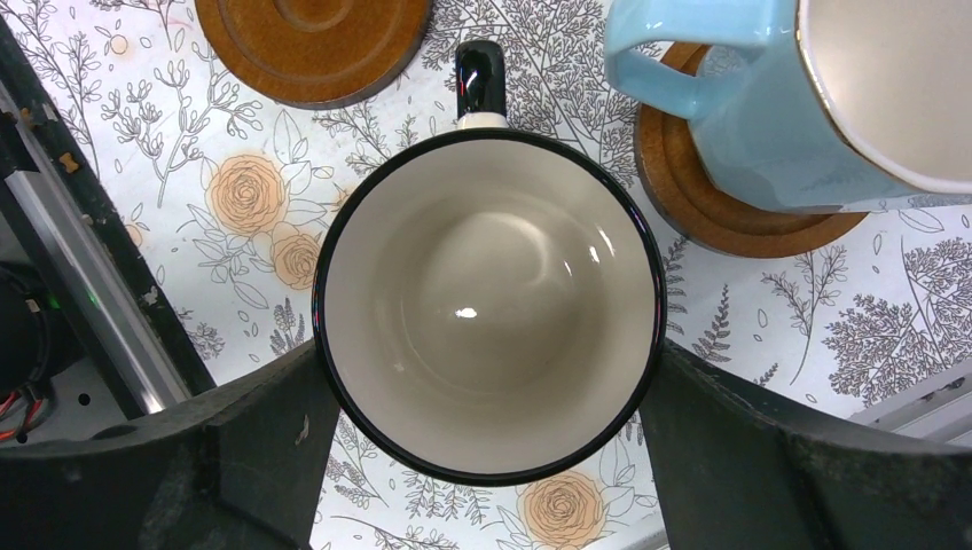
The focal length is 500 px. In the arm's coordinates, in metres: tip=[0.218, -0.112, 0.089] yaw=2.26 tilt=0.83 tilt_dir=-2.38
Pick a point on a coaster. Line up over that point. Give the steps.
Coaster: at (734, 228)
Spot straight below the gripper: (488, 341)
Error right in the picture: about 0.100 m
Error up in the picture: about 0.036 m
Picture right, in the arm's axes = (cos(yaw), sin(yaw)) = (cos(2.26), sin(2.26)) = (-0.636, 0.772)
Picture up, in the arm's axes = (-sin(yaw), cos(yaw)) = (-0.772, -0.636)
Move = error right * picture right + error up * picture up = 0.100 * (-0.636, 0.772) + 0.036 * (-0.772, -0.636) = (-0.091, 0.054) m
Goal = tip + move = (0.218, -0.112) + (-0.091, 0.054) = (0.127, -0.058) m
Length of the move = sqrt((-0.091)^2 + 0.054^2) = 0.106 m
Already lined up (within 0.02 m)? 0.106 >= 0.02, so no
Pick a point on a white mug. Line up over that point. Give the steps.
White mug: at (491, 287)
Spot straight below the gripper: (488, 341)
Error right in the picture: about 0.002 m
Error up in the picture: about 0.017 m
Picture right, in the arm's axes = (cos(yaw), sin(yaw)) = (cos(2.26), sin(2.26)) = (-0.636, 0.772)
Picture up, in the arm's axes = (-sin(yaw), cos(yaw)) = (-0.772, -0.636)
Move = error right * picture right + error up * picture up = 0.002 * (-0.636, 0.772) + 0.017 * (-0.772, -0.636) = (-0.014, -0.009) m
Goal = tip + move = (0.218, -0.112) + (-0.014, -0.009) = (0.204, -0.121) m
Length of the move = sqrt((-0.014)^2 + (-0.009)^2) = 0.017 m
Already lined up (within 0.02 m)? 0.017 < 0.02, so yes
